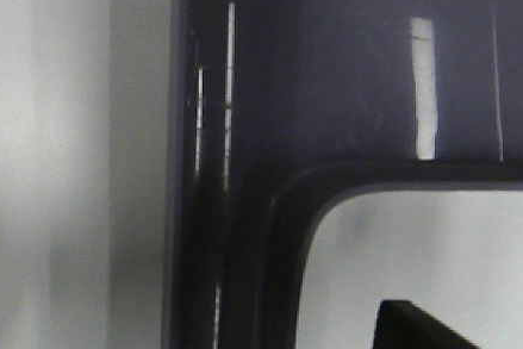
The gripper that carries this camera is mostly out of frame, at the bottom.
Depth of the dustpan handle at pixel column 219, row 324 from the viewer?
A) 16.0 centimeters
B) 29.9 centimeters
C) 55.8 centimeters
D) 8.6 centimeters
A
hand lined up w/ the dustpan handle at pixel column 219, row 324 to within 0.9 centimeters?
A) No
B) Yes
A
